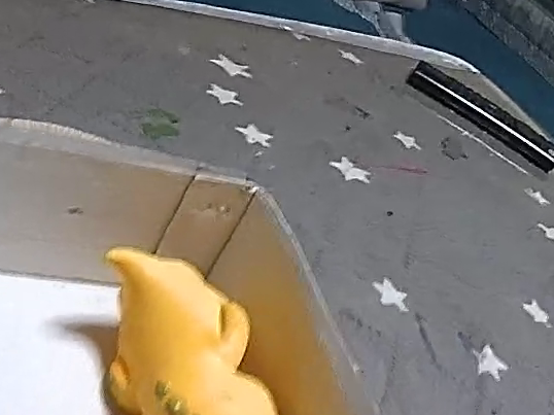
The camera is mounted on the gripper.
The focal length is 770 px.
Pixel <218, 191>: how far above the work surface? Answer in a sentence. Relative to the work surface, the height of pixel <218, 191> is 6.2 centimetres.
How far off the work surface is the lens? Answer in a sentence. The camera is 23.5 centimetres above the work surface.
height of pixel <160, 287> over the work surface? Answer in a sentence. Relative to the work surface, the height of pixel <160, 287> is 4.5 centimetres.
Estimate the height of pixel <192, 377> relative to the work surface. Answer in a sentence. Pixel <192, 377> is 4.5 centimetres above the work surface.
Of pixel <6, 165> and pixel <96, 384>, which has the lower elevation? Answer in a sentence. The one that's lower is pixel <96, 384>.
